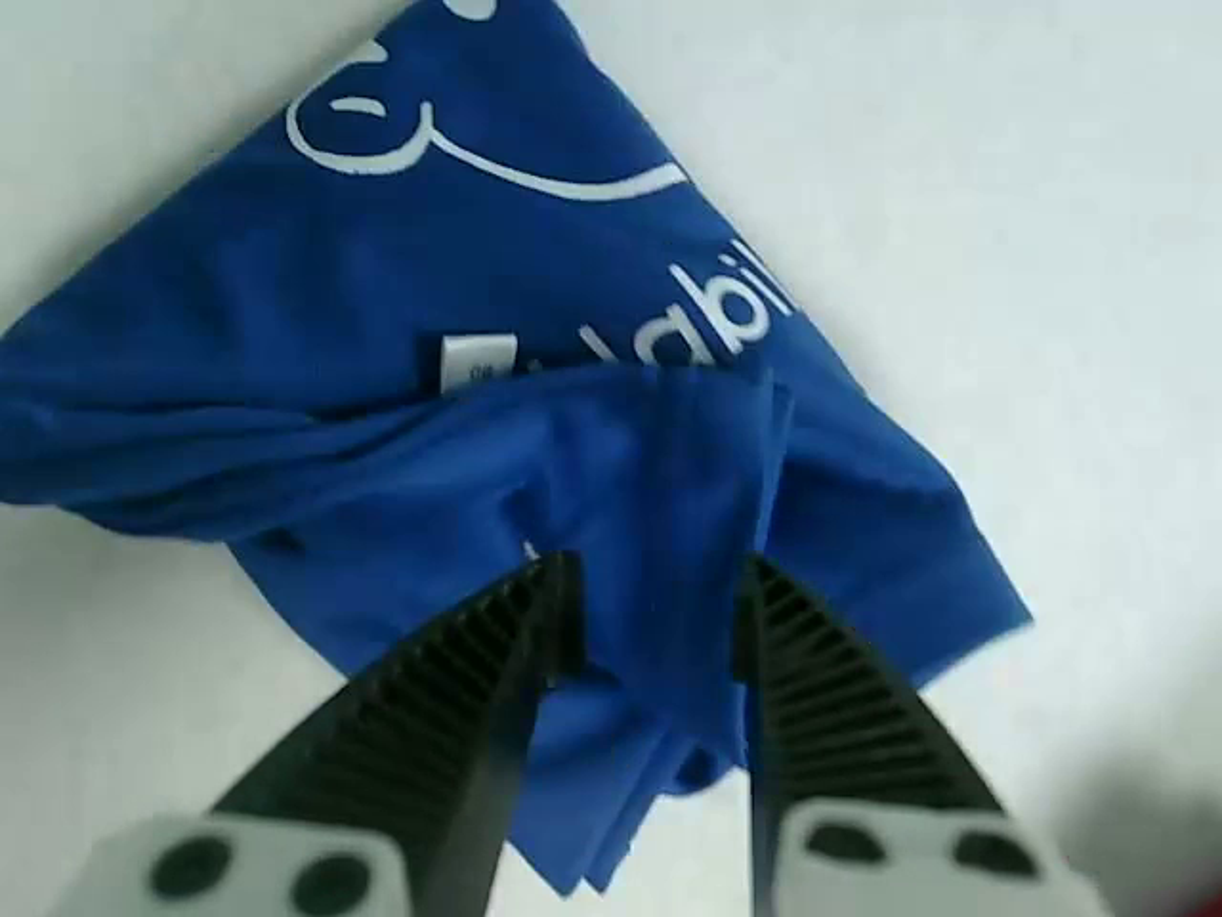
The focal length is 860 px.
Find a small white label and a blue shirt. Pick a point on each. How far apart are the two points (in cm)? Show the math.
Small white label: at (468, 365), depth ≈ 16.0 cm
Blue shirt: at (480, 230), depth ≈ 16.3 cm
Offset in the image plane ≈ 2.6 cm
Depth offset = 16.3 - 16.0 = 0.3 cm
Total distance = √(offset in the image plane² + depth offset²) = √(2.6² + 0.3²) = 2.6 cm
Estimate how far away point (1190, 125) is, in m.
0.210
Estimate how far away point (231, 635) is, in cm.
18.4
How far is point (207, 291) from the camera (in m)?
0.153
